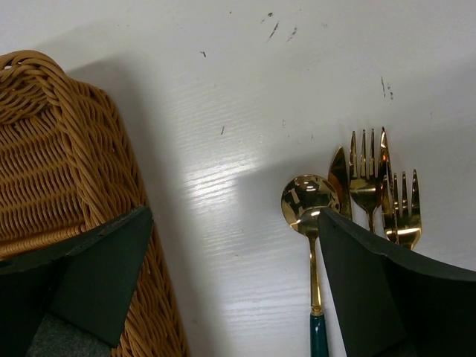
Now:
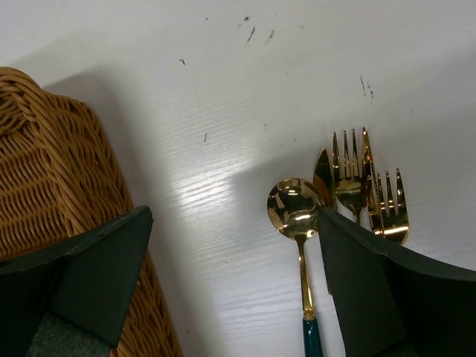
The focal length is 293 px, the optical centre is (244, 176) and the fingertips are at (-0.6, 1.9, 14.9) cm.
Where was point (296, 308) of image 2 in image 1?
[304, 303]
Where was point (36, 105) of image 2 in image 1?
[60, 89]
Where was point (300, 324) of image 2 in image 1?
[308, 320]
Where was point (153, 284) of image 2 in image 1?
[163, 273]
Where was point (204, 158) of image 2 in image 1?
[220, 151]
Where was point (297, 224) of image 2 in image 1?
[310, 219]
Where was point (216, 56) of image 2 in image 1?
[237, 50]
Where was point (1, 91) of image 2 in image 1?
[26, 74]
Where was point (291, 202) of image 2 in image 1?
[306, 198]
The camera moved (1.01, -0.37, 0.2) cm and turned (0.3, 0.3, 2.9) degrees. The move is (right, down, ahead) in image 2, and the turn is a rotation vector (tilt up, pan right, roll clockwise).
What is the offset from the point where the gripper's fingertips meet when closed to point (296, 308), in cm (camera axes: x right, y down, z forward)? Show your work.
Match in image 1: (304, 303)
Lens distortion: small, but there's too little parallax to triangulate reliably
Estimated depth ≈ 21.7 cm
Right of the camera = (x − centre x) × depth ÷ focal length = (296 − 244) × 21.7 ÷ 293 = 3.9 cm
Down from the camera = (y − centre y) × depth ÷ focal length = (308 − 176) × 21.7 ÷ 293 = 9.8 cm
From the fingertips = (right, down, depth) − fingertips = (3.9, 9.8, 21.7) − (-0.6, 1.9, 14.9) = (4.5, 7.9, 6.8) cm
If I closed now, would that point be between the fingertips? no
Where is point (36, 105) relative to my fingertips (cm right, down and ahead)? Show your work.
Match in image 1: (60, 89)
Lens distortion: small
With the camera's turn undone = (60, 89) rotated by (-0.3, -0.3, -2.9) degrees = (54, 100)
Disparity in x = 54 − 36 = 18 px
Pixels from centre = 54 − 244 = -190 px
Depth = (focal length × move right − pixels from centre × move ahead) ÷ disparity = (293 × 1.01 − (-190) × 0.2) ÷ 18 = (295.93 − (-38)) ÷ 18 = 333.93 ÷ 18 = 18.6 cm
Right of the camera ≈ -13.4 cm
Down from the camera ≈ -4.6 cm
From the fingertips = (right, down, depth) − fingertips = (-13.4, -4.6, 18.6) − (-0.6, 1.9, 14.9) = (-12.8, -6.5, 3.7) cm
If I closed now, would that point be between the fingertips? no
